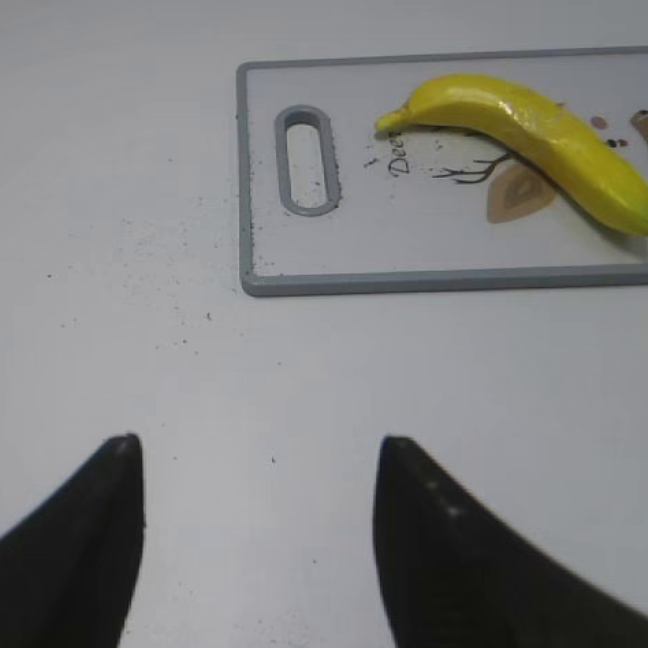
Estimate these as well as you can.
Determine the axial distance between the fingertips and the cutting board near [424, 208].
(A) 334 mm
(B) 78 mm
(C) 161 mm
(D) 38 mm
A
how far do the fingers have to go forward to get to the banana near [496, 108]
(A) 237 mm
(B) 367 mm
B
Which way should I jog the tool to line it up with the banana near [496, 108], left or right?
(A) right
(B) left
A
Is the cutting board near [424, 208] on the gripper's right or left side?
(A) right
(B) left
A
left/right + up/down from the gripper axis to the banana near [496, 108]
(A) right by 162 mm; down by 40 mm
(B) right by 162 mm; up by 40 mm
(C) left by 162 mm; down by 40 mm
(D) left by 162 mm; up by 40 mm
B
